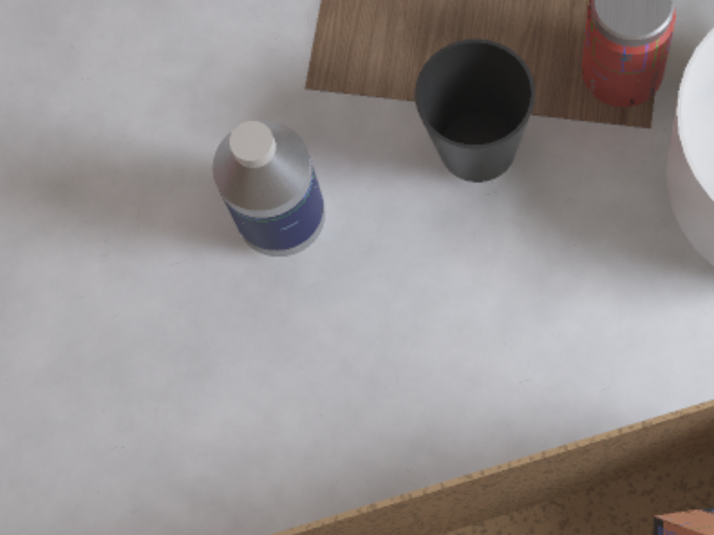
The jar at 628,37 is at a depth of one hundred eleven centimetres.
When the point at 418,496 and the point at 210,122 are compared by distance to the camera, the closer is the point at 418,496.
From the jar at 628,37 to the bottle at 270,187 it is twenty-eight centimetres.
Measured in 3D, the distance from the point at 684,326 to the cup at 476,107 is twenty-four centimetres.
Relative to the camera, the bottle at 270,187 sits at a depth of one hundred ten centimetres.
The distance from the camera to the cup at 476,107 is one hundred twenty-two centimetres.
